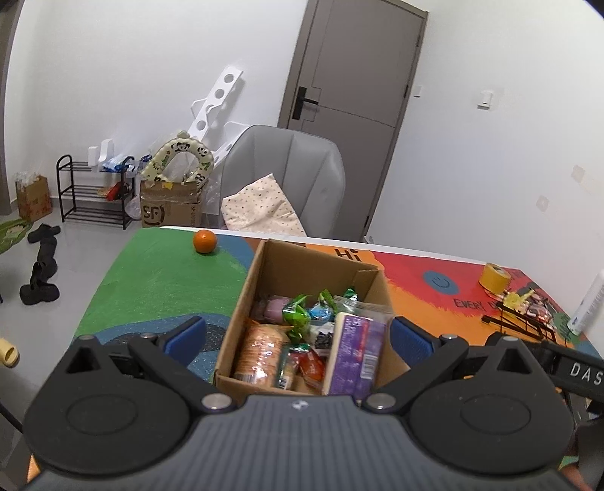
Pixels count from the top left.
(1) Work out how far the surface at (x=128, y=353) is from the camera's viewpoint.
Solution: about 8.0 cm
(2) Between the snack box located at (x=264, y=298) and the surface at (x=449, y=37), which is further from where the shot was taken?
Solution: the surface at (x=449, y=37)
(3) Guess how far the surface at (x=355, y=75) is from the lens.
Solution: about 161.7 cm
